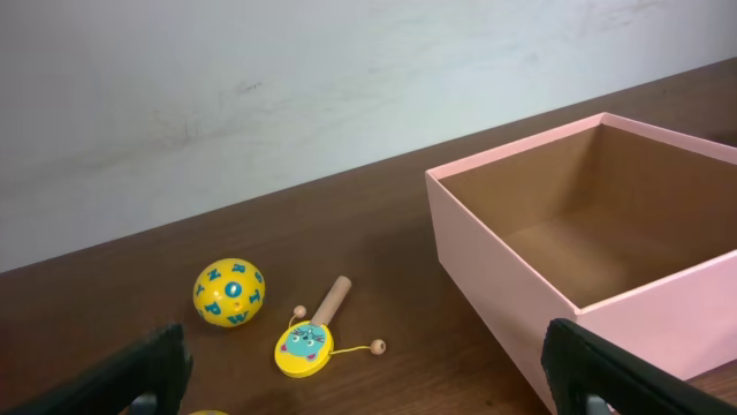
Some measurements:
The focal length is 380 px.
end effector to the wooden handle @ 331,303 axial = 19.9 cm.
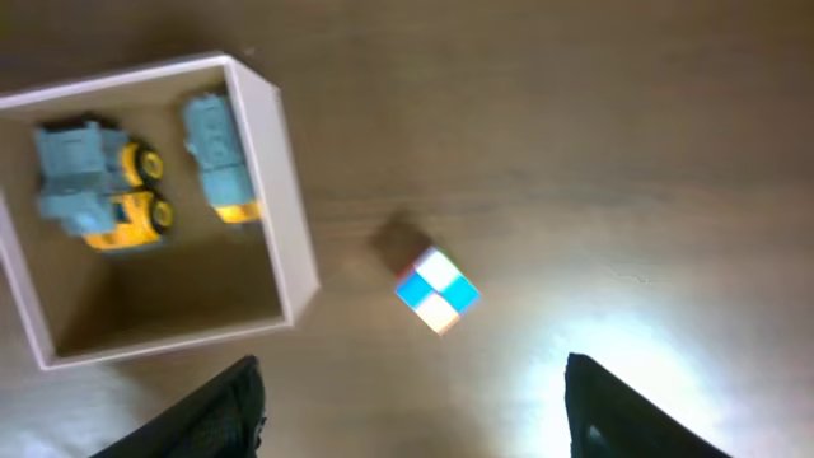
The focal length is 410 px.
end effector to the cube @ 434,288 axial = 21.5 cm.
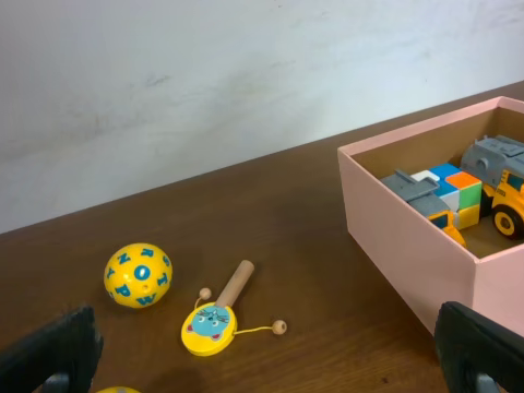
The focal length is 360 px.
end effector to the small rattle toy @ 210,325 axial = 16.0 cm.
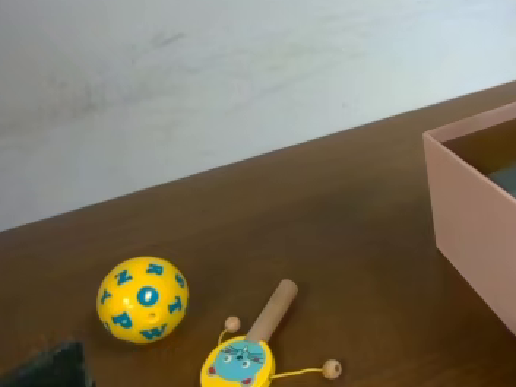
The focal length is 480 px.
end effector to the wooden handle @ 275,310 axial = 20.4 cm.
